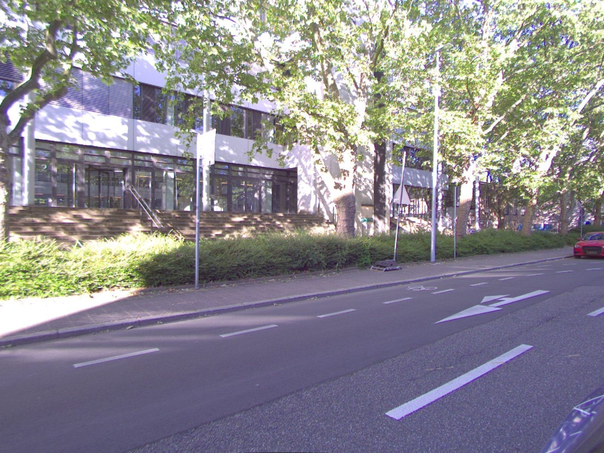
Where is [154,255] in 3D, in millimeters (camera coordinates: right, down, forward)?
(-3449, 644, 8593)

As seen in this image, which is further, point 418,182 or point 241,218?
point 418,182

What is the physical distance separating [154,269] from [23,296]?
249cm

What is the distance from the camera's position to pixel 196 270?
28.6ft

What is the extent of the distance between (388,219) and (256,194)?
406 inches

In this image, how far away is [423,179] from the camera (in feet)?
129

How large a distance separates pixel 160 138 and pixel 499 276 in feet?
59.2

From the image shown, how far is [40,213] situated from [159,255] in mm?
7951

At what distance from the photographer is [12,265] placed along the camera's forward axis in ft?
21.5

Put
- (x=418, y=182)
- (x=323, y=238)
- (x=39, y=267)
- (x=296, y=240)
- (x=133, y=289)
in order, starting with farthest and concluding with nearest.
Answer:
(x=418, y=182) → (x=323, y=238) → (x=296, y=240) → (x=133, y=289) → (x=39, y=267)

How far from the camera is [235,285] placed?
30.1ft

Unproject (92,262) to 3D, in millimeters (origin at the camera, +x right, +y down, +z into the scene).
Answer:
(-4446, 731, 7771)

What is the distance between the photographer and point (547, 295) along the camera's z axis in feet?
28.5

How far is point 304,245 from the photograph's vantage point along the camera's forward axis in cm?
1121

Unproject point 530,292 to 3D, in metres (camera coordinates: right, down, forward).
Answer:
(5.36, 1.49, 9.07)

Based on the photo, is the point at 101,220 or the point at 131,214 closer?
the point at 101,220

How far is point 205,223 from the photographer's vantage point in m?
17.1

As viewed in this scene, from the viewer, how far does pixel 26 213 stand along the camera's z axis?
1315 centimetres

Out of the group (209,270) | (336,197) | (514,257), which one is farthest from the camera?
(514,257)

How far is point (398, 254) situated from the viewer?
572 inches

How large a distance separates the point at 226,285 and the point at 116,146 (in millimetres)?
14213

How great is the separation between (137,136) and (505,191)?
44.0m

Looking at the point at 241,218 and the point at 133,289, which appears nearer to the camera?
the point at 133,289
